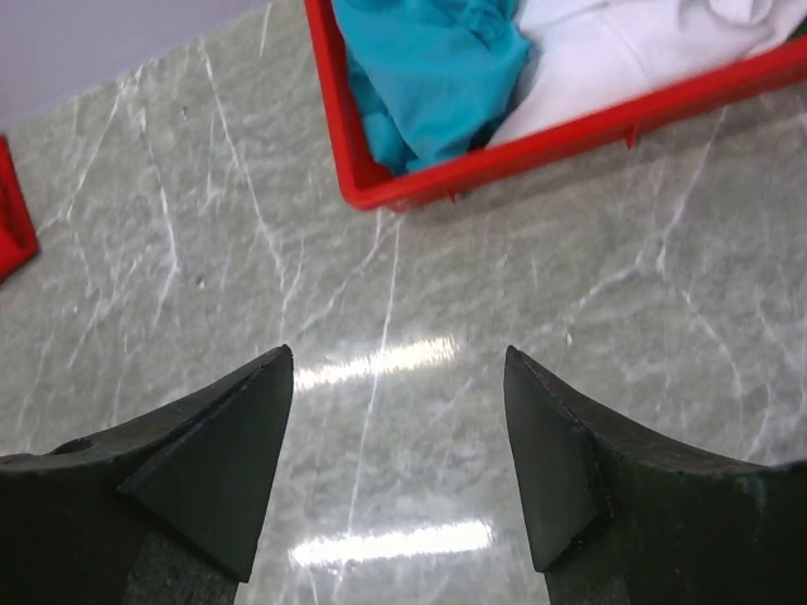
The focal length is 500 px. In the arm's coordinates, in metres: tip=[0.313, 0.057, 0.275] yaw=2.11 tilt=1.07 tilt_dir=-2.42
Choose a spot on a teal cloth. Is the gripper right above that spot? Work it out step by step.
Teal cloth: at (435, 66)
Going straight down, the gripper lands at: (520, 374)
Offset right in the picture ~ -0.039 m
Offset up in the picture ~ 0.218 m
Picture right, in the arm's axes = (cos(yaw), sin(yaw)) = (cos(2.11), sin(2.11)) = (-0.513, 0.858)
Picture up, in the arm's axes = (-sin(yaw), cos(yaw)) = (-0.858, -0.513)
Move = offset right * picture right + offset up * picture up = -0.039 * (-0.513, 0.858) + 0.218 * (-0.858, -0.513) = (-0.167, -0.145) m
Target = tip + move = (0.313, 0.057) + (-0.167, -0.145) = (0.146, -0.088) m
Length of the move = sqrt((-0.167)**2 + (-0.145)**2) = 0.221 m
Lined up (within 0.02 m)? 0.221 >= 0.02, so no
